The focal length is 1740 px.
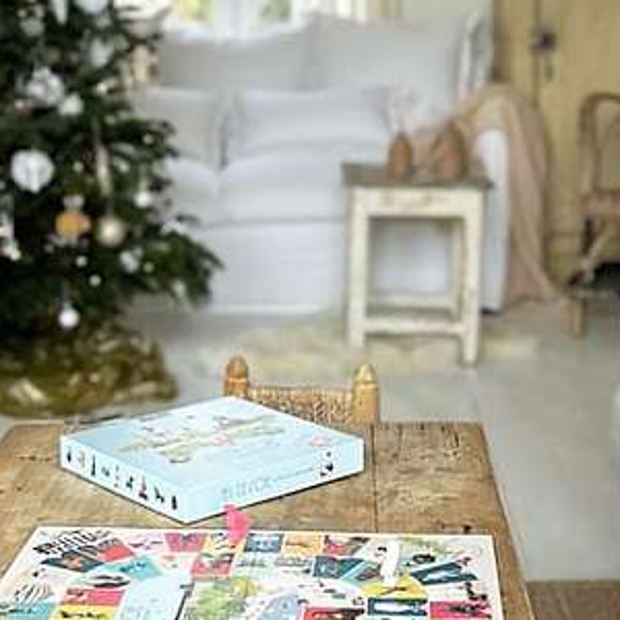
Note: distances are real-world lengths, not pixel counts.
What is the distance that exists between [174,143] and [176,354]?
42.2 inches

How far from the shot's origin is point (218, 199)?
18.6ft

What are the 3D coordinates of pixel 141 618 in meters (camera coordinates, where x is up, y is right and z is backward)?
(-0.28, -0.15, -1.57)

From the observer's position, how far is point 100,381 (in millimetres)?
4472

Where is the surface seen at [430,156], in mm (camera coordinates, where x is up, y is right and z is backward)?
(502, 395, -5686)

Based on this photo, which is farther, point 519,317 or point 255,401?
point 519,317

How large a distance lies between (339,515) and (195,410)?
39 centimetres

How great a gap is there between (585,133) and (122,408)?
2036mm

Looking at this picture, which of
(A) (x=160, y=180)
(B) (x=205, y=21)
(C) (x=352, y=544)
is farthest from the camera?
(B) (x=205, y=21)

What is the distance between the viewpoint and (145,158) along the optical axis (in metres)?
4.40

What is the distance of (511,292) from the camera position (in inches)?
230

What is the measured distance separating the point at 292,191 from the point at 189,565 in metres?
3.98

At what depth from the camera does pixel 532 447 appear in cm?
413

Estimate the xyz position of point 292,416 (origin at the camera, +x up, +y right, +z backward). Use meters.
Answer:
(-0.14, -0.02, -2.23)

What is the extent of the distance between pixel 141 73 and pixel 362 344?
5.20ft

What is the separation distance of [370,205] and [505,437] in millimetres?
1066

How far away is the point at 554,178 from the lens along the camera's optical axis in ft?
19.9

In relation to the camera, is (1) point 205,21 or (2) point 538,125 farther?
(1) point 205,21

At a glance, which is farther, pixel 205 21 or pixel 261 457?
pixel 205 21

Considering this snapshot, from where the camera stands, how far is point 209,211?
5.63 meters

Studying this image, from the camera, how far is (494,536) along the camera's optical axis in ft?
5.92

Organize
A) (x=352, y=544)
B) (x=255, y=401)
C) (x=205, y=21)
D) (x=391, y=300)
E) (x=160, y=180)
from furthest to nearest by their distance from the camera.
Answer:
(x=205, y=21), (x=391, y=300), (x=160, y=180), (x=255, y=401), (x=352, y=544)

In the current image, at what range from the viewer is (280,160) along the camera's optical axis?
18.8 ft
